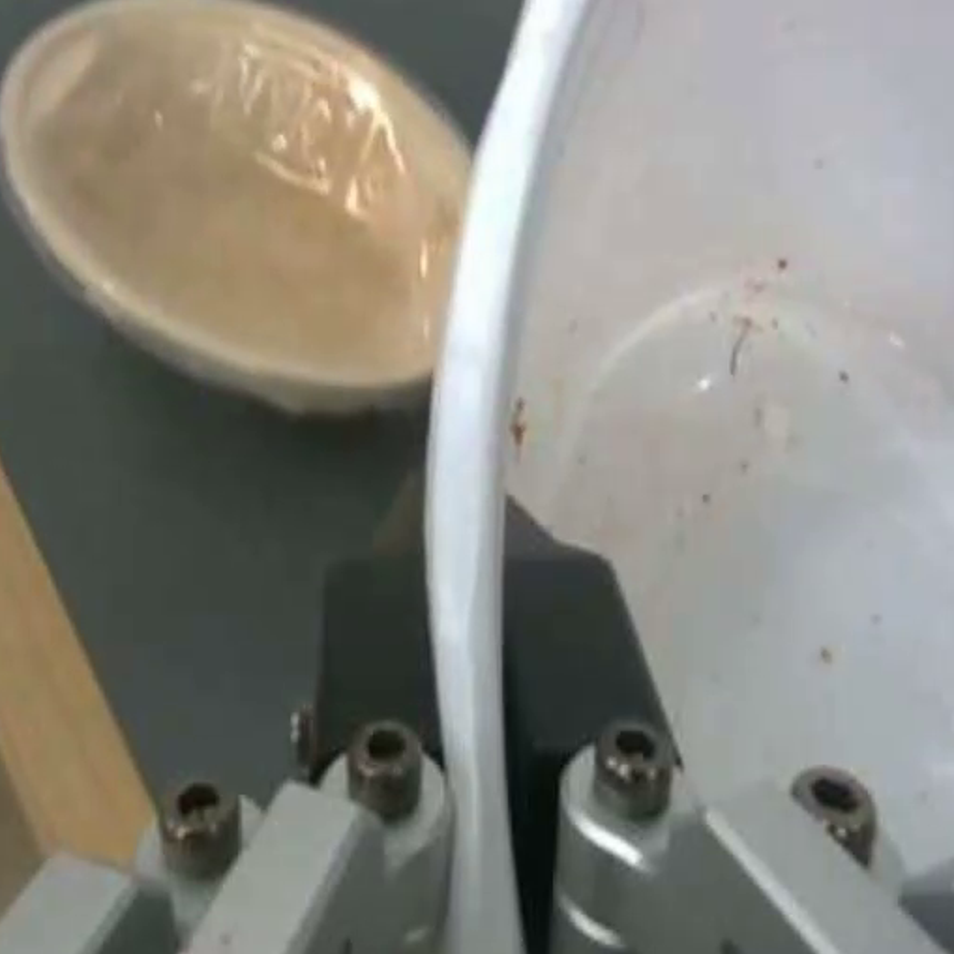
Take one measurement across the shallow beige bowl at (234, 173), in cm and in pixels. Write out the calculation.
Physical size: about 15.3 cm
Edges: (170, 360), (291, 13)
Size in the image = sqrt((291 - 170)^2 + (360 - 13)^2) = 367 px
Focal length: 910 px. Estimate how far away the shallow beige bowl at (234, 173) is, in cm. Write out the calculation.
Distance = focal length * physical size / size in the image = 910 * 15.3 / 367 = 37.9 cm
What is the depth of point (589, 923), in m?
0.093
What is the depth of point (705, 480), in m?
0.179
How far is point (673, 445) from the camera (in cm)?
17.8
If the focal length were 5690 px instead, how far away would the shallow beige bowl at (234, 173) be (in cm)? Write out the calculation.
Distance = focal length * physical size / size in the image = 5690 * 15.3 / 367 = 237.2 cm
